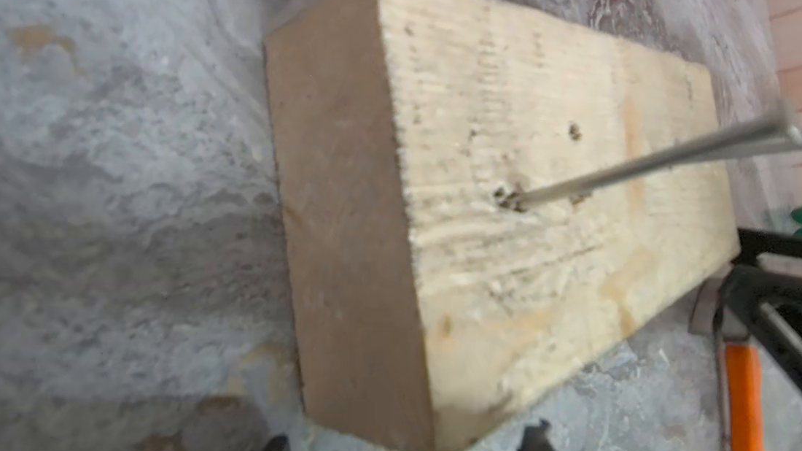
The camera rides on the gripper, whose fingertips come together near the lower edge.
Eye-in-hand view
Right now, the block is 0.064 meters from the gripper tips.
